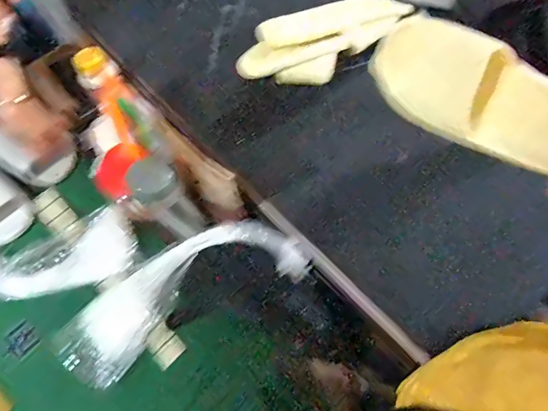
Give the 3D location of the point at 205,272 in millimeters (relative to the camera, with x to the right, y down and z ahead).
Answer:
(-109, 107, 705)

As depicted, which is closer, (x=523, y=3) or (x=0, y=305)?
(x=523, y=3)

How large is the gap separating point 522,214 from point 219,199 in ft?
1.332

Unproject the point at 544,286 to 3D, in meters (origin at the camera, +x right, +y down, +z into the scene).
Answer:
(0.311, 0.092, 0.469)

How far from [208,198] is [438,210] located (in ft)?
1.084

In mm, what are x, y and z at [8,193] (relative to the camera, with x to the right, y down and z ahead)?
(-486, -25, 813)

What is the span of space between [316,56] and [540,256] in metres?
0.422

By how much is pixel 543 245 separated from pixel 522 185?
0.073 m

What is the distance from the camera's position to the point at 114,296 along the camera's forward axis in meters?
0.722

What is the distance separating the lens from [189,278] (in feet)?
2.330

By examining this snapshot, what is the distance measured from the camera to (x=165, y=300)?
718mm

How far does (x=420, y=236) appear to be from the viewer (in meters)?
0.563

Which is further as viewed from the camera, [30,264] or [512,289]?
[30,264]

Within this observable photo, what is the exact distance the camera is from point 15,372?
71.6cm

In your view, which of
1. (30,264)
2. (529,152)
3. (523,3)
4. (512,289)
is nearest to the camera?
(529,152)

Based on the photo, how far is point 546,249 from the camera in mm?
460

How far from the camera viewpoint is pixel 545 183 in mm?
436

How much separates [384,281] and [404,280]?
2.8 centimetres

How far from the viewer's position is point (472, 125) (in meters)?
0.428

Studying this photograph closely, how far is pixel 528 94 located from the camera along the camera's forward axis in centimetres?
38.6

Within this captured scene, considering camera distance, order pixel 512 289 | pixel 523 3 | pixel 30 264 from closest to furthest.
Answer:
1. pixel 512 289
2. pixel 523 3
3. pixel 30 264

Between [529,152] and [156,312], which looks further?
[156,312]

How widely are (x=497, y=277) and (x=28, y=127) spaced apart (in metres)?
0.781
